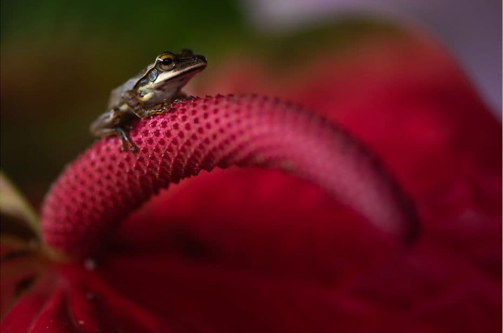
The span of the frog at pixel (x=147, y=94) along its longest direction is 0.02 metres.
